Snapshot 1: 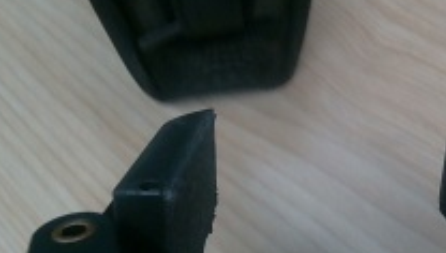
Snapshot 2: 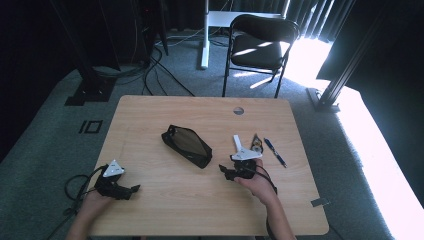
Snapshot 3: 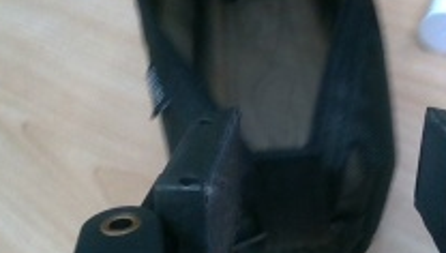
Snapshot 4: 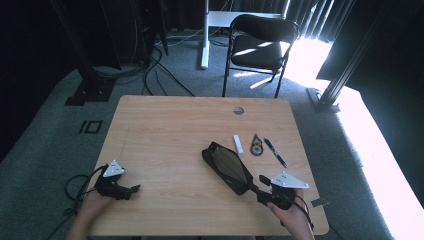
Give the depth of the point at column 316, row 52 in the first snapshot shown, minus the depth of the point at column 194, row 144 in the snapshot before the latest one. 9.9 centimetres
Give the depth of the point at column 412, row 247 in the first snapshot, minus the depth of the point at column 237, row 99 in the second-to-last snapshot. -10.8 centimetres
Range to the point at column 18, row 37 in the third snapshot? 32.1 centimetres
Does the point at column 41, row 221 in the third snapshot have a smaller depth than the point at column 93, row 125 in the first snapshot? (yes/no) No
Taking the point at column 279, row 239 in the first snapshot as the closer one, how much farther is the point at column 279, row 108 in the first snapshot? 2.9 centimetres
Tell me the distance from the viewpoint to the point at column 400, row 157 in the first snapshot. 15.4 centimetres
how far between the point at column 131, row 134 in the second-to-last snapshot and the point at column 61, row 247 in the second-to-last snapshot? 6.4 centimetres
